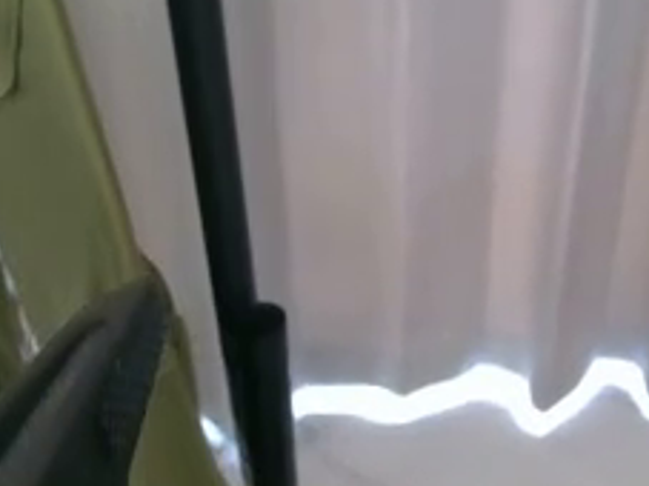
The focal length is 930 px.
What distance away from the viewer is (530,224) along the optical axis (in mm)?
1301

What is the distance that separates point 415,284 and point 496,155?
9.02 inches

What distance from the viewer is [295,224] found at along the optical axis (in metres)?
1.249

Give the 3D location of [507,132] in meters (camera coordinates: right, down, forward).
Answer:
(0.243, -0.144, 1.209)

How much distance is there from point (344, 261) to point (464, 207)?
18.2 centimetres

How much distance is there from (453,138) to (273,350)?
0.768 meters

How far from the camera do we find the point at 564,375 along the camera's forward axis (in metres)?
1.455

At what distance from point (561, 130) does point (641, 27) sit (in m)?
0.162

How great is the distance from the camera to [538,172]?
1.252m

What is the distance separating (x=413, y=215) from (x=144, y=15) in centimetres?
43.2

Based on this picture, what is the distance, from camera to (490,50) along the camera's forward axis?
3.725 ft

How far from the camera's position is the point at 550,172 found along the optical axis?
4.114 ft

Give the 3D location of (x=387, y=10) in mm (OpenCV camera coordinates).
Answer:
(77, -266, 1088)

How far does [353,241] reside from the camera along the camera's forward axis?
1.278 meters

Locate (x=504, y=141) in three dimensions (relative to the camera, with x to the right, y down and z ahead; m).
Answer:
(0.240, -0.134, 1.214)

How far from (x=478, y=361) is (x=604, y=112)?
0.453m

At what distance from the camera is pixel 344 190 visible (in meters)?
1.230

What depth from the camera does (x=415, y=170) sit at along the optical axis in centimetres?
122.6
